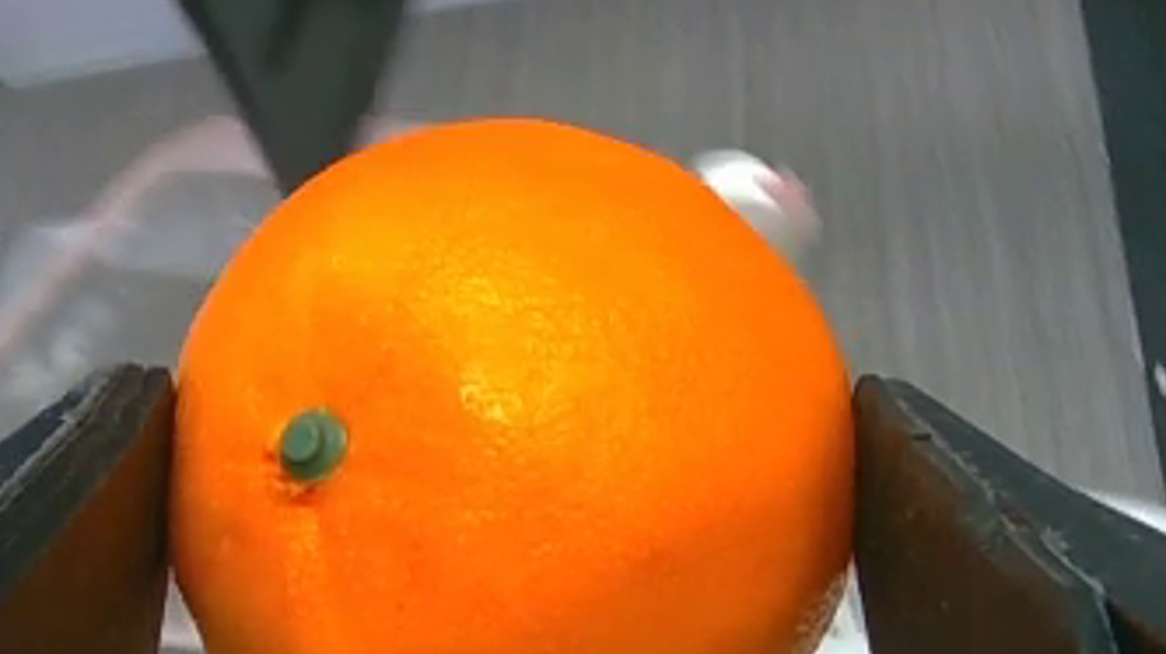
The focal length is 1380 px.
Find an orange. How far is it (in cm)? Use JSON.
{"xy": [516, 473], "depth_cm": 11.8}
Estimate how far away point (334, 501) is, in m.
0.120
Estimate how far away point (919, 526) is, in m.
0.119
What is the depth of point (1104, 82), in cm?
57.9
